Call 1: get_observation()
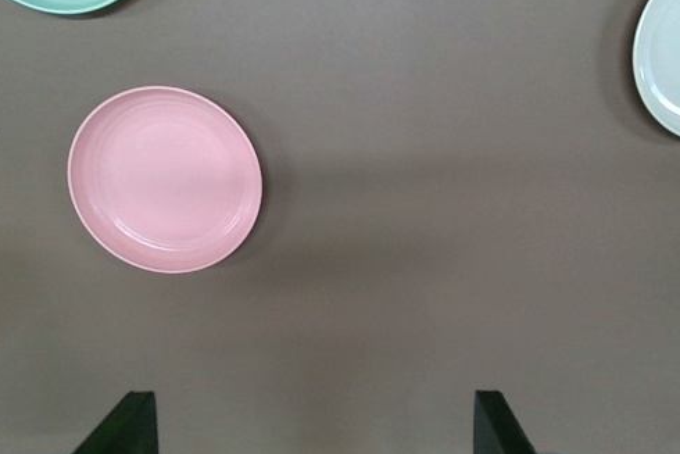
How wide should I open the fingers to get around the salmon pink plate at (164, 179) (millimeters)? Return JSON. {"value_mm": 197}
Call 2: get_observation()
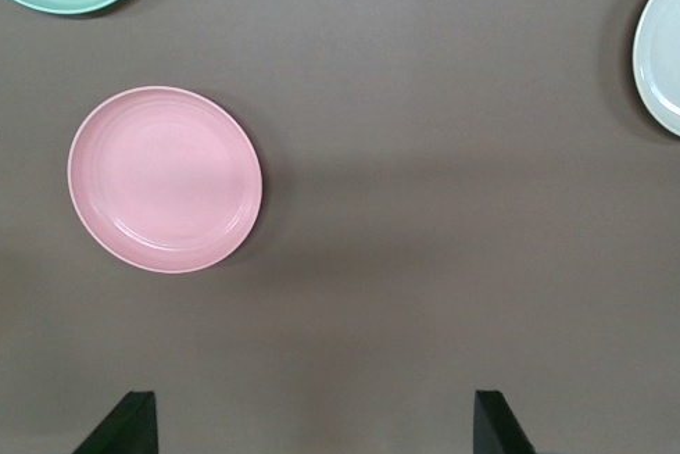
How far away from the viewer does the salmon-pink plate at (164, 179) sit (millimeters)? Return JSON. {"value_mm": 572}
